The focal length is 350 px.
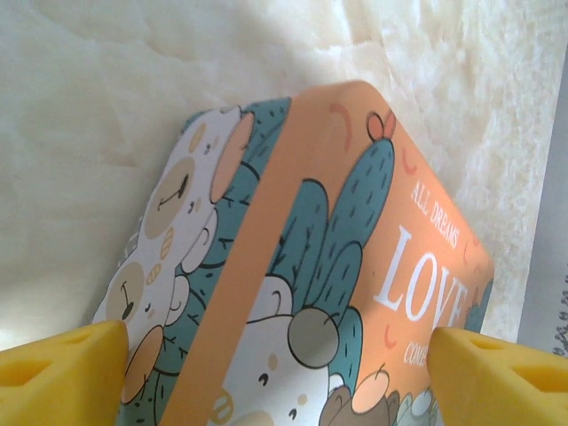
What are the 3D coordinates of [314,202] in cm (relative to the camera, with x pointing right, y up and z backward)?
(0.8, 0.3, -7.7)

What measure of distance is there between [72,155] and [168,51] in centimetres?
5.3

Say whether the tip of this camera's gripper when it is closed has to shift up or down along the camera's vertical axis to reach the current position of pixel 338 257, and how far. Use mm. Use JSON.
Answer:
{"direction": "up", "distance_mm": 24}

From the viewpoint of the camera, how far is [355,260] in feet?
0.30

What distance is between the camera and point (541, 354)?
0.242 ft

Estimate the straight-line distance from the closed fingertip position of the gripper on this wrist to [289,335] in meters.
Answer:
0.02

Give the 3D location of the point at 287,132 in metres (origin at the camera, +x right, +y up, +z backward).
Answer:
(0.002, 0.020, -0.086)

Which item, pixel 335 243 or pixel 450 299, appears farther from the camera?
pixel 450 299

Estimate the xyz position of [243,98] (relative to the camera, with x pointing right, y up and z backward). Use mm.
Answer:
(-16, 53, -157)

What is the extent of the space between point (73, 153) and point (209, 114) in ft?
0.15

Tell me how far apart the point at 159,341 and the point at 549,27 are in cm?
61.0

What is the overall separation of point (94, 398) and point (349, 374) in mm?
64

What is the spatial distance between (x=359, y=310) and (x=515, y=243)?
48.5 centimetres

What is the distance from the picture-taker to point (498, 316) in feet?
1.51

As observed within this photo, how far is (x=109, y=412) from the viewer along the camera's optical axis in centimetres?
8.3

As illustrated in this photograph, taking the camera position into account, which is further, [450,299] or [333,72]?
[333,72]

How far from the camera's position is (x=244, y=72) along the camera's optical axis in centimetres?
15.6

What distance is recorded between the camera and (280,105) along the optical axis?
93 millimetres

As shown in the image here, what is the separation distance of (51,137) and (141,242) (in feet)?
0.14

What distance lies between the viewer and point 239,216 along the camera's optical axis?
8.6cm

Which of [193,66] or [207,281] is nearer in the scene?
[207,281]

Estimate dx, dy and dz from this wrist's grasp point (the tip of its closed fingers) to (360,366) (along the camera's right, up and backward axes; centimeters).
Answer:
(2.3, -1.0, -0.8)

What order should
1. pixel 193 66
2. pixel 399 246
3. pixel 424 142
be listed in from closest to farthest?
pixel 399 246 → pixel 193 66 → pixel 424 142

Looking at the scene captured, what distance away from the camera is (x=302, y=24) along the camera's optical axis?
0.574 feet

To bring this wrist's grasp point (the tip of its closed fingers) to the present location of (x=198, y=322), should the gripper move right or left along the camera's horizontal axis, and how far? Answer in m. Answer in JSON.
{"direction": "left", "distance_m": 0.019}

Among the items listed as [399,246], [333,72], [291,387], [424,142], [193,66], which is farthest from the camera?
[424,142]

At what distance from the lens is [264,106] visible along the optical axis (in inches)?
3.88
